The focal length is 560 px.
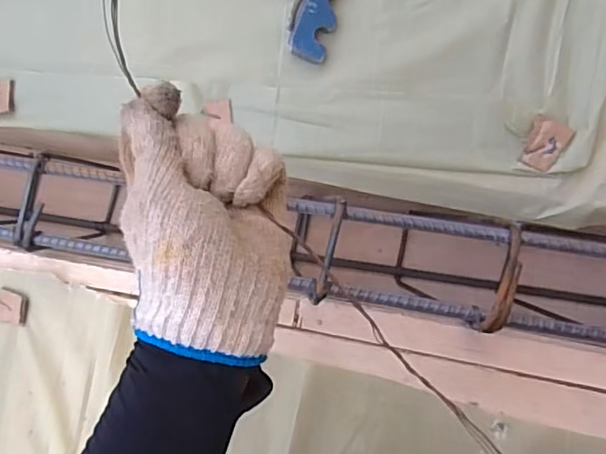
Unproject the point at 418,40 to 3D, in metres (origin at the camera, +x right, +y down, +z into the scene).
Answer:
(0.110, -0.182, 0.554)

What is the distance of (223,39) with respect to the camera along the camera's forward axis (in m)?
0.57

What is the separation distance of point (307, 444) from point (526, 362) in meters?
0.22

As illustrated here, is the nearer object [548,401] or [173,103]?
[173,103]

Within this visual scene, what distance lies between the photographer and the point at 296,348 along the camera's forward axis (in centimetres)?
55.0

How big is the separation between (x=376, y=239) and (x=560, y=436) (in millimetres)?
337

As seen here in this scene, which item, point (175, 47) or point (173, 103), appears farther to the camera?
point (175, 47)

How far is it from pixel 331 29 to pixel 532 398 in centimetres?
39.7

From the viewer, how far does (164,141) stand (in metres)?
0.29

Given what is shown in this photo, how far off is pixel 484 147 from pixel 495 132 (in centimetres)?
1.7

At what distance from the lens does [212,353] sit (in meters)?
0.27

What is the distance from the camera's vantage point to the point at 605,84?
1.783ft

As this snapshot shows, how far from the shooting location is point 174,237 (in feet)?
0.86

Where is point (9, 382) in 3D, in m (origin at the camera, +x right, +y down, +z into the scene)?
(-0.312, 0.166, 0.562)

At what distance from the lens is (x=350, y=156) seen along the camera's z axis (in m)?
0.56

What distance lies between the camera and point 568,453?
1.769ft

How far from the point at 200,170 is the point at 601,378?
45.3cm

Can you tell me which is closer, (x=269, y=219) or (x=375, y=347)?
(x=269, y=219)

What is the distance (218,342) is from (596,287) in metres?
0.69

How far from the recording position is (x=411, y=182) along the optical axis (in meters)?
0.56

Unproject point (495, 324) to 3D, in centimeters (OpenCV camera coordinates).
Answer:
(16.0, 8.2, 49.3)
